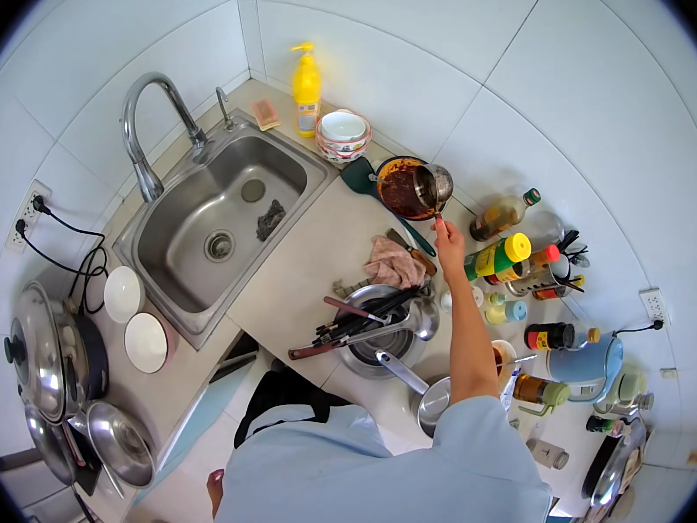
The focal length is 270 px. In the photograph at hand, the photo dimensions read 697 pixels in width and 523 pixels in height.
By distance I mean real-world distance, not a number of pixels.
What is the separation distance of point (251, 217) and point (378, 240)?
0.454 meters

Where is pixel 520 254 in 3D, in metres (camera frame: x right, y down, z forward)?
(0.332, -0.016, 0.442)

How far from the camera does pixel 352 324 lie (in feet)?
1.886

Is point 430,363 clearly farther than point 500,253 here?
Yes

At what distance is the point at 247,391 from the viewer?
1.095 meters

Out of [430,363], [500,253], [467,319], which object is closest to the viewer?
[467,319]

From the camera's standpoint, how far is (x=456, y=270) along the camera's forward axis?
456 mm

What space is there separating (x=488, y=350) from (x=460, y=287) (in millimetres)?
122

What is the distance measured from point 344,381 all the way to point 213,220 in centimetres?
65.3

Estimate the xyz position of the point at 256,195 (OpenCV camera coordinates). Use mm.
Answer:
(-312, -222, 851)

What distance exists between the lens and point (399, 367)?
50.4 centimetres

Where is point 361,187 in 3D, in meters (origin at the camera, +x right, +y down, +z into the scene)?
(0.032, -0.181, 0.640)

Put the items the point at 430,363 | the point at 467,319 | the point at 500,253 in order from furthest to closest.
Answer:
the point at 430,363
the point at 500,253
the point at 467,319

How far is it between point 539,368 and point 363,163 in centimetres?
81.6

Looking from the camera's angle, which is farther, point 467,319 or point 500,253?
point 500,253

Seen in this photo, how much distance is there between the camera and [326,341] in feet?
1.767

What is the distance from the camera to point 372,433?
0.393 meters

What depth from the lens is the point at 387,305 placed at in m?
0.574

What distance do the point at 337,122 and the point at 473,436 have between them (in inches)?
26.47

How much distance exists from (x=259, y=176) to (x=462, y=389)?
32.86 inches

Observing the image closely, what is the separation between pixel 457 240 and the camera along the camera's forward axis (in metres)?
0.483

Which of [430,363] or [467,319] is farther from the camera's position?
[430,363]

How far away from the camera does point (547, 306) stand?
26.86 inches
